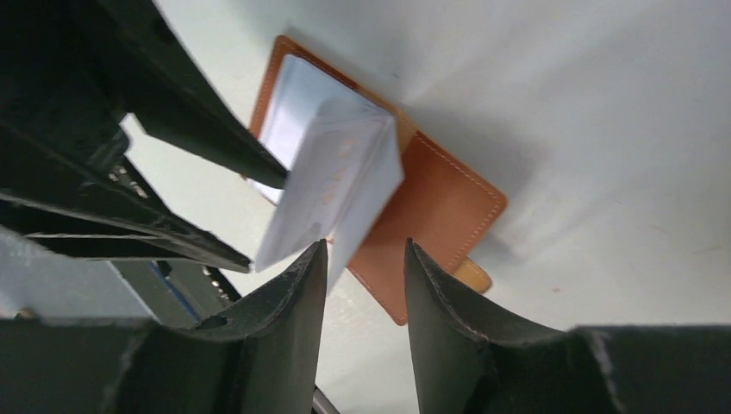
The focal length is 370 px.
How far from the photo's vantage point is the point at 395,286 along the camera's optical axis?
232mm

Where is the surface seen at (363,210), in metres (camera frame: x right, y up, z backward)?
(-0.003, -0.002, -0.213)

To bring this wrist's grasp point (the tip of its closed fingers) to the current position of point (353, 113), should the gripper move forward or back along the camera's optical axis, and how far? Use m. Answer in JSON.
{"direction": "forward", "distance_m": 0.037}

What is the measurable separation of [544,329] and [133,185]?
360mm

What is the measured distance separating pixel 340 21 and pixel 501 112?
0.317 ft

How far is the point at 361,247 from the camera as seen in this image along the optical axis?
23.7 centimetres

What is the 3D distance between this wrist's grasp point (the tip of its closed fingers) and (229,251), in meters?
0.055

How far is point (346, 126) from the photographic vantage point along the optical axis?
174 mm

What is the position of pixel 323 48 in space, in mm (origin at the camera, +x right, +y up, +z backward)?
(-25, 88, -207)

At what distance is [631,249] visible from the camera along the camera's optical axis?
0.177 meters

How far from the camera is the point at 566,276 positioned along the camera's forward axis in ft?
0.641

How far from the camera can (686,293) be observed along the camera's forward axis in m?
0.174

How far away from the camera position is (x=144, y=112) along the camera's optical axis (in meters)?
0.162

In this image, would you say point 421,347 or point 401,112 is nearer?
point 421,347

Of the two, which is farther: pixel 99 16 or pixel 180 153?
pixel 180 153

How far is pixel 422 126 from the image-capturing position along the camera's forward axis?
0.199 m

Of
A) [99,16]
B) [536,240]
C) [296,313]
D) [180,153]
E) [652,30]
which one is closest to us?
[296,313]

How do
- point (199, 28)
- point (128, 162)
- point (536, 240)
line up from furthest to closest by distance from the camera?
1. point (128, 162)
2. point (199, 28)
3. point (536, 240)

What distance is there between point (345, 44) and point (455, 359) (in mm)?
179

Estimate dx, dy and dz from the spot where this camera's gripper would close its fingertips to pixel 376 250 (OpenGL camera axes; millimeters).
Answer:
(6, -10, -84)

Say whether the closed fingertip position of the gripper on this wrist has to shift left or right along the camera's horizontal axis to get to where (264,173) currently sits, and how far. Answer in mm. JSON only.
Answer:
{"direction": "left", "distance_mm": 47}

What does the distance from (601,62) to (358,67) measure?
115 millimetres

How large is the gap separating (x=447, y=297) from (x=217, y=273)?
284mm

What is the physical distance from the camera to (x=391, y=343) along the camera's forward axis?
0.267 meters

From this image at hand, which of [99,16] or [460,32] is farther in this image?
[460,32]

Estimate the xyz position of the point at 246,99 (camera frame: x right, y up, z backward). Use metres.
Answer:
(-0.080, 0.070, -0.242)

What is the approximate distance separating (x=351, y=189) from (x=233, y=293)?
0.184m
